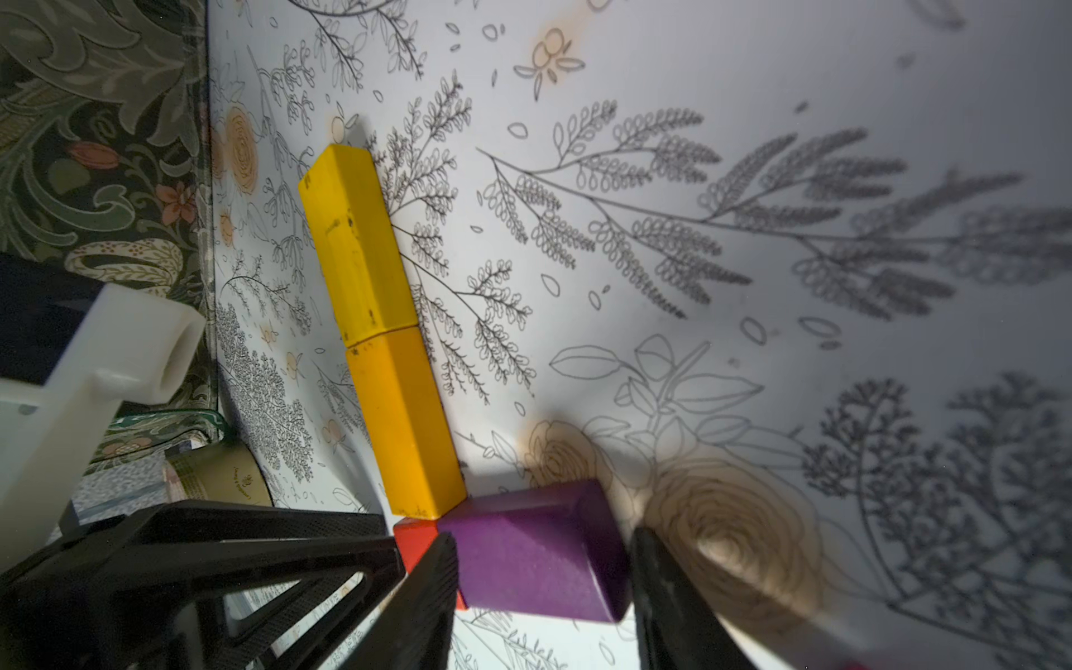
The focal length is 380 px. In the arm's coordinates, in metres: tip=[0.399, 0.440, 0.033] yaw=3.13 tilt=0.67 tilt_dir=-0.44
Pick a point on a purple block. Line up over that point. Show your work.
Purple block: at (541, 550)
Going straight down, the gripper lands at: (546, 548)
Gap right in the image: about -0.001 m
Gap up in the image: about -0.002 m
Image right, in the arm's axes = (cos(yaw), sin(yaw)) = (cos(3.13), sin(3.13)) = (-1.000, 0.012)
Image up, in the arm's axes = (-sin(yaw), cos(yaw)) = (-0.012, -1.000)
Move = gap right * image right + gap up * image up = -0.001 * (-1.000, 0.012) + (-0.002) * (-0.012, -1.000) = (0.001, 0.002) m
Goal = tip + move = (0.399, 0.440) + (0.001, 0.002) = (0.400, 0.442) m
Distance to move = sqrt(0.001^2 + 0.002^2) = 0.002 m
Already lined up (within 0.02 m)? 0.002 < 0.02, so yes
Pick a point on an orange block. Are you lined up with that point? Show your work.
Orange block: at (415, 531)
Going straight down, the gripper lands at: (546, 548)
Gap right in the image: about -0.055 m
Gap up in the image: about -0.021 m (as if seen from straight overhead; perspective puts the point's pixel above the landing spot)
Image right, in the arm's axes = (cos(yaw), sin(yaw)) = (cos(3.13), sin(3.13)) = (-1.000, 0.012)
Image up, in the arm's axes = (-sin(yaw), cos(yaw)) = (-0.012, -1.000)
Move = gap right * image right + gap up * image up = -0.055 * (-1.000, 0.012) + (-0.021) * (-0.012, -1.000) = (0.055, 0.020) m
Goal = tip + move = (0.399, 0.440) + (0.055, 0.020) = (0.454, 0.460) m
Distance to move = sqrt(0.055^2 + 0.020^2) = 0.059 m
Lined up (within 0.02 m)? 0.059 >= 0.02, so no
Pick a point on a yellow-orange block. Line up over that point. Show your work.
Yellow-orange block: at (388, 359)
Going straight down, the gripper lands at: (546, 548)
Gap right in the image: about -0.062 m
Gap up in the image: about 0.036 m
Image right, in the arm's axes = (cos(yaw), sin(yaw)) = (cos(3.13), sin(3.13)) = (-1.000, 0.012)
Image up, in the arm's axes = (-sin(yaw), cos(yaw)) = (-0.012, -1.000)
Move = gap right * image right + gap up * image up = -0.062 * (-1.000, 0.012) + 0.036 * (-0.012, -1.000) = (0.062, -0.037) m
Goal = tip + move = (0.399, 0.440) + (0.062, -0.037) = (0.461, 0.403) m
Distance to move = sqrt(0.062^2 + (-0.037)^2) = 0.072 m
Already lined up (within 0.02 m)? 0.072 >= 0.02, so no
